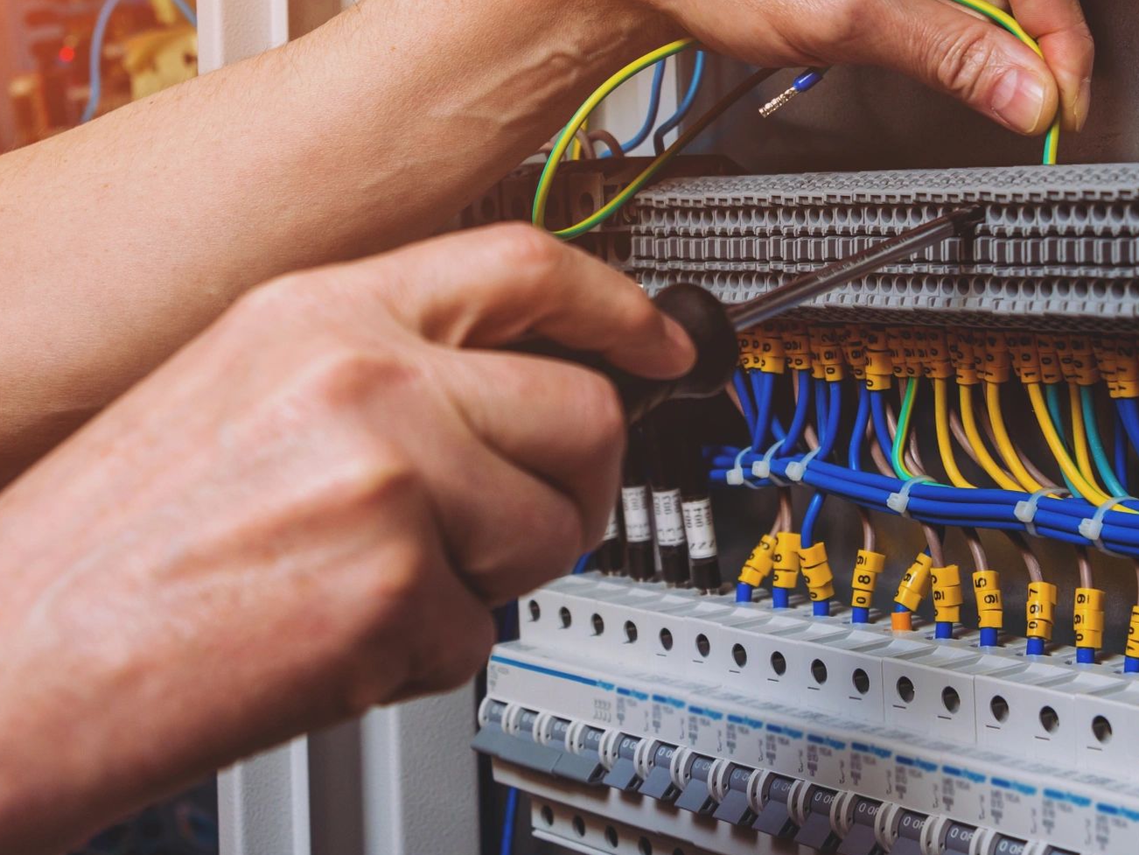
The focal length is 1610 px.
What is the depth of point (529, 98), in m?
0.481
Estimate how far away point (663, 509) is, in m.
0.530
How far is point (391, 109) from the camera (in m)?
0.469
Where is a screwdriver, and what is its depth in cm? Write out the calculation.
Location: (745, 315)
Edge pixels: (517, 351), (978, 216)
Span in pixels = √((978 − 517)² + (351 − 216)²) = 480 px
Real span ≈ 10.5 cm
Depth = focal length × real span / span in pixels = 1610 × 10.5 / 480 = 35.2 cm
